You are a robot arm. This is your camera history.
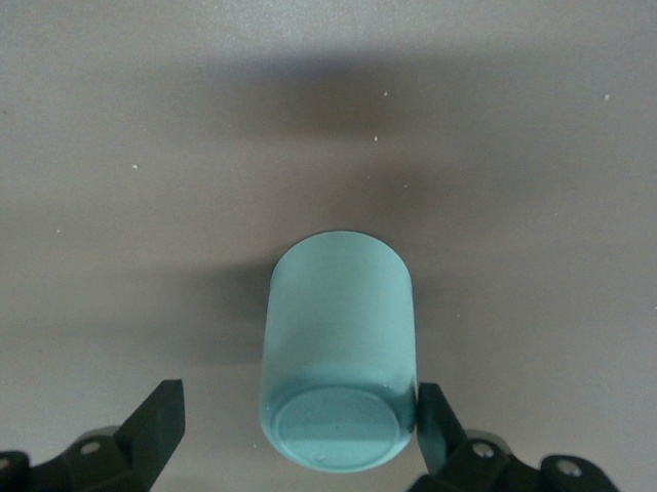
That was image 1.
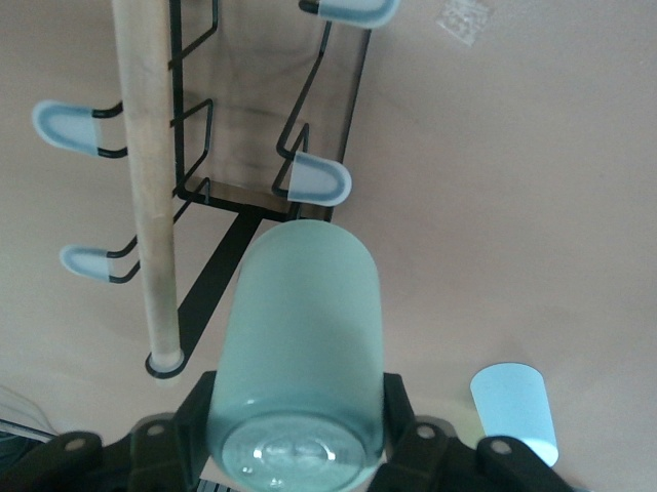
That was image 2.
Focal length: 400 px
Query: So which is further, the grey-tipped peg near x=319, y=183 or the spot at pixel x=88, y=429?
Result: Comparing the grey-tipped peg near x=319, y=183 with the spot at pixel x=88, y=429, the object at greater depth is the spot at pixel x=88, y=429.
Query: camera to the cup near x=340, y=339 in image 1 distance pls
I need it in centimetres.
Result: The depth at the cup near x=340, y=339 in image 1 is 13.8 cm.
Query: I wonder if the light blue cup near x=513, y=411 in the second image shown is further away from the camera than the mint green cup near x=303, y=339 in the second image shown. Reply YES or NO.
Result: YES.
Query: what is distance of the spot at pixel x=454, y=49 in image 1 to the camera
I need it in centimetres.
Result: From the lens, the spot at pixel x=454, y=49 in image 1 is about 15.4 cm away.
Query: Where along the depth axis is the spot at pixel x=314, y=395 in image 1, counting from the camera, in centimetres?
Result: From the lens, the spot at pixel x=314, y=395 in image 1 is about 13.1 cm away.
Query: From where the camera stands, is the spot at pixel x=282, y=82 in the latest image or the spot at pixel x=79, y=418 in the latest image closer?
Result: Of the spot at pixel x=79, y=418 in the latest image and the spot at pixel x=282, y=82 in the latest image, the one nearer the lens is the spot at pixel x=282, y=82 in the latest image.
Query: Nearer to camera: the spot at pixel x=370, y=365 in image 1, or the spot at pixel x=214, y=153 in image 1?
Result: Of the spot at pixel x=370, y=365 in image 1 and the spot at pixel x=214, y=153 in image 1, the one in front from the camera's view is the spot at pixel x=370, y=365 in image 1.
